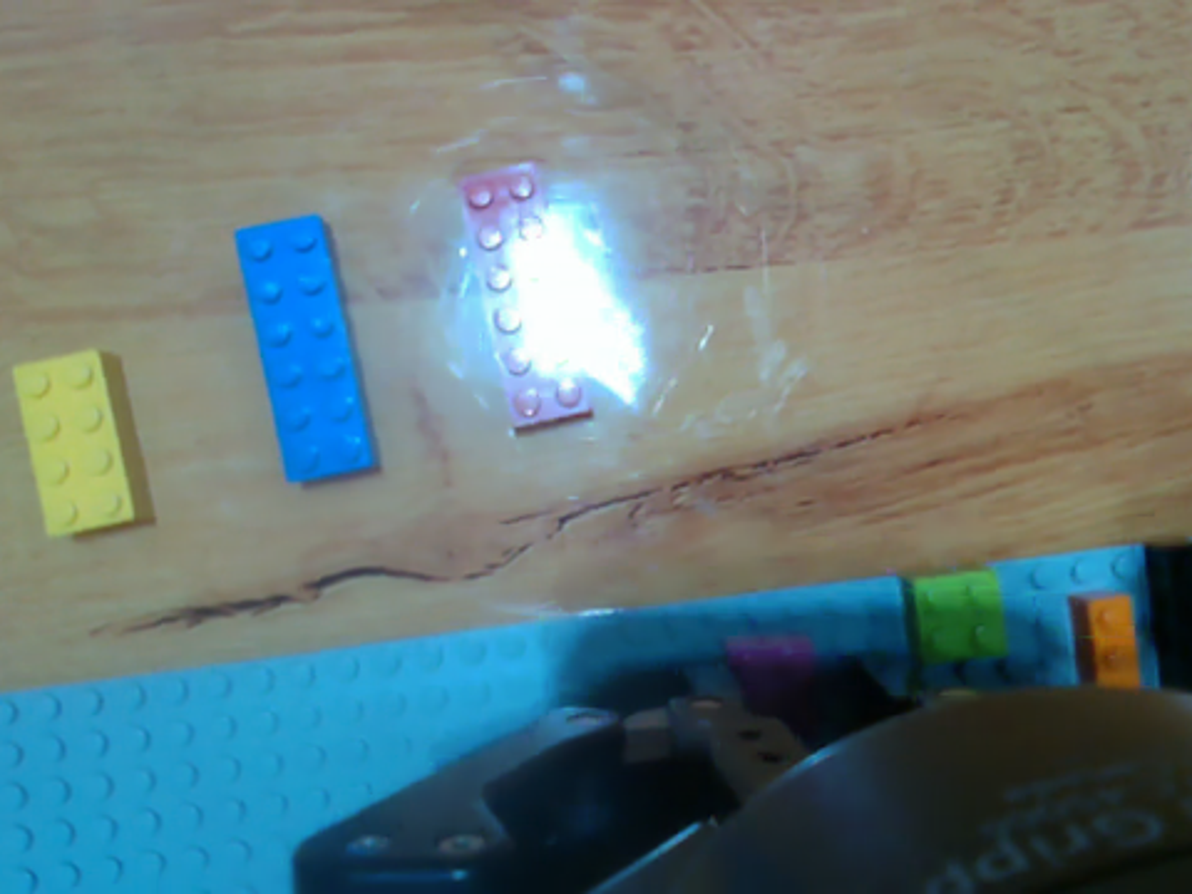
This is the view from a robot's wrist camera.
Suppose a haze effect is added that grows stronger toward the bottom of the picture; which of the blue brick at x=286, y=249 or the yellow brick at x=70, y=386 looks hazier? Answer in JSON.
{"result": "the yellow brick"}
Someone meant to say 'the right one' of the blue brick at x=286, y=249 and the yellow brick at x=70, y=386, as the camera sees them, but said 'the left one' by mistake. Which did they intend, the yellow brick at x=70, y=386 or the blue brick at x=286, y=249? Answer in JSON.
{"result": "the blue brick"}
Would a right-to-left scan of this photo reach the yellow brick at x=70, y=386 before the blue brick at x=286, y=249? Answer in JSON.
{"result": "no"}
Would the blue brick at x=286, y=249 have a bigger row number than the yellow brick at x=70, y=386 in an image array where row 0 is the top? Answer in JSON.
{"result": "no"}
